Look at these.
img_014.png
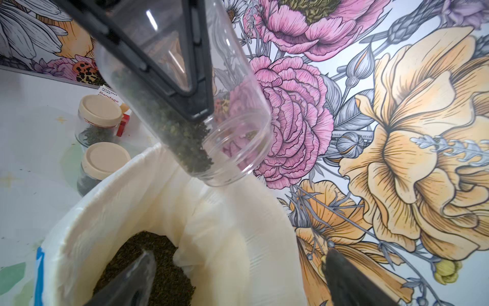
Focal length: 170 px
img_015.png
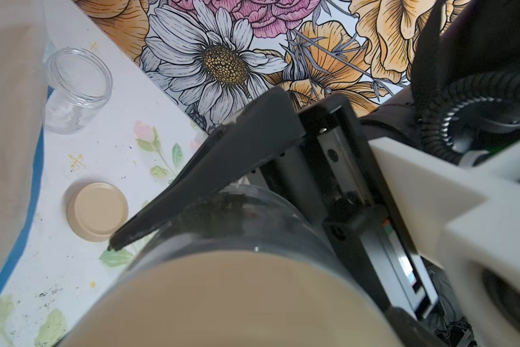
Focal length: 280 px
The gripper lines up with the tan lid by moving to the left.
